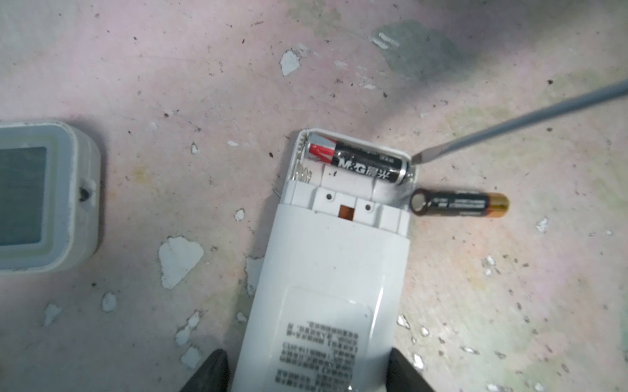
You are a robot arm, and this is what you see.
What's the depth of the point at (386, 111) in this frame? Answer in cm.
11.3
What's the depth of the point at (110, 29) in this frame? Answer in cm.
11.3
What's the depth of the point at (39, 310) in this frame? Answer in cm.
8.6
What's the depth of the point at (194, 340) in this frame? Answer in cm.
8.7
